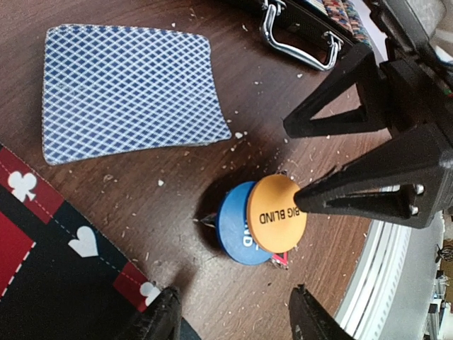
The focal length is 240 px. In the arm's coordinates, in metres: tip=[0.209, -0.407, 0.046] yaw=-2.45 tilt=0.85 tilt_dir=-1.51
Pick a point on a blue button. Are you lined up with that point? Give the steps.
Blue button: at (236, 241)
Going straight down, the gripper lands at: (199, 282)
Error right in the picture ≈ 0.016 m
Error up in the picture ≈ 0.024 m
Picture right, in the arm's axes = (cos(yaw), sin(yaw)) = (cos(-2.45), sin(-2.45)) = (-0.770, -0.638)
Picture up, in the arm's axes = (-sin(yaw), cos(yaw)) = (0.638, -0.770)
Move = error right × picture right + error up × picture up = 0.016 × (-0.770, -0.638) + 0.024 × (0.638, -0.770) = (0.003, -0.029) m
Target = tip + move = (0.209, -0.407) + (0.003, -0.029) = (0.212, -0.436) m
Length of the move = √(0.003² + (-0.029)²) = 0.029 m
Lined up (within 0.02 m)? 0.029 ≥ 0.02, so no
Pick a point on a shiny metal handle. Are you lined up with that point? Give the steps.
Shiny metal handle: at (272, 10)
Going straight down, the gripper lands at: (199, 282)
Error right in the picture ≈ 0.042 m
Error up in the picture ≈ 0.201 m
Picture right, in the arm's axes = (cos(yaw), sin(yaw)) = (cos(-2.45), sin(-2.45)) = (-0.770, -0.638)
Picture up, in the arm's axes = (-sin(yaw), cos(yaw)) = (0.638, -0.770)
Move = error right × picture right + error up × picture up = 0.042 × (-0.770, -0.638) + 0.201 × (0.638, -0.770) = (0.096, -0.182) m
Target = tip + move = (0.209, -0.407) + (0.096, -0.182) = (0.305, -0.589) m
Length of the move = √(0.096² + (-0.182)²) = 0.206 m
Lined up (within 0.02 m)? 0.206 ≥ 0.02, so no
